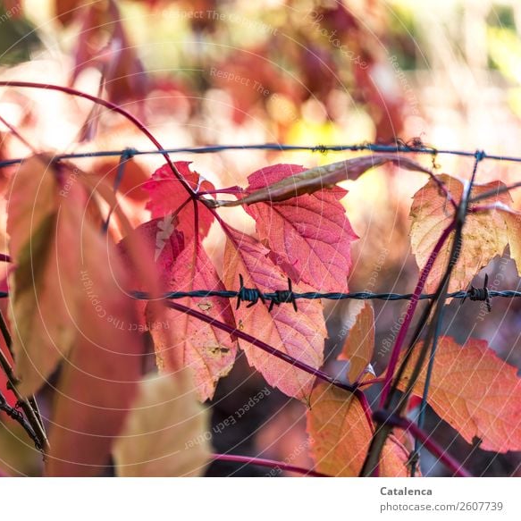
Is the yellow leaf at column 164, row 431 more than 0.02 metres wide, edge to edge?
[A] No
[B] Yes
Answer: [B] Yes
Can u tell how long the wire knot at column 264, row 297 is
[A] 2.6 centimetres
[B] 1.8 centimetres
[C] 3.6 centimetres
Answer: [C] 3.6 centimetres
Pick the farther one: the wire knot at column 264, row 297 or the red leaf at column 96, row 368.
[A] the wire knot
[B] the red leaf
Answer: [A] the wire knot
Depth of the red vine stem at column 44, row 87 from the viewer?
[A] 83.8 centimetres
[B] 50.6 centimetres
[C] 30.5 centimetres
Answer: [B] 50.6 centimetres
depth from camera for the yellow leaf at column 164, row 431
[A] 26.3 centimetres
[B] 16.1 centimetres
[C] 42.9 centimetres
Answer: [C] 42.9 centimetres
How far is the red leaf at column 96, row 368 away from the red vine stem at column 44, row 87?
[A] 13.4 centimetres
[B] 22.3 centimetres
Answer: [B] 22.3 centimetres
